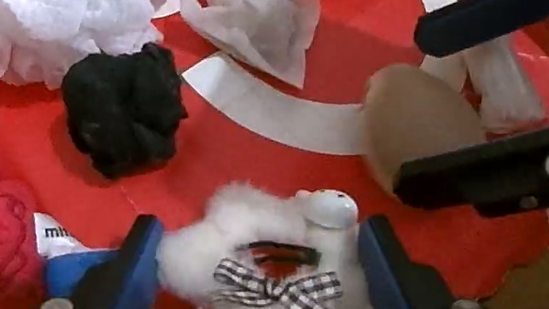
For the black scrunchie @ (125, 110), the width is 3.6 centimeters.
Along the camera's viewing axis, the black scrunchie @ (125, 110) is 12.5 centimeters out.
